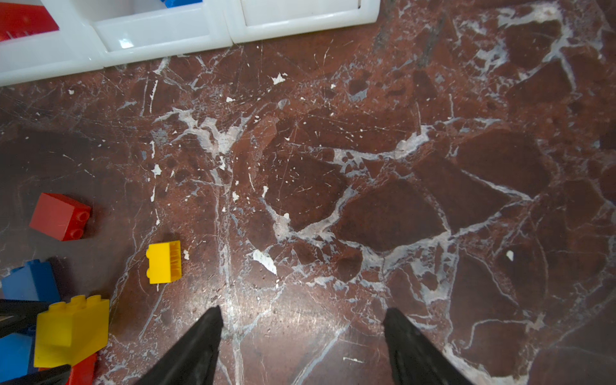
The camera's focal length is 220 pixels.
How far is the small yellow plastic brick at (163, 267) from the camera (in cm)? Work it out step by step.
True span ≈ 3.1 cm
Endpoints: (162, 243), (164, 282)
Span in pixels = √((164 - 162)² + (282 - 243)²) = 39 px
Distance from the camera = focal length · true span / span in pixels = 220 · 3.1 / 39 = 17.5 cm
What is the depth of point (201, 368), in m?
0.078
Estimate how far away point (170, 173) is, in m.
0.208
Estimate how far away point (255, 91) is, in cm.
20.7
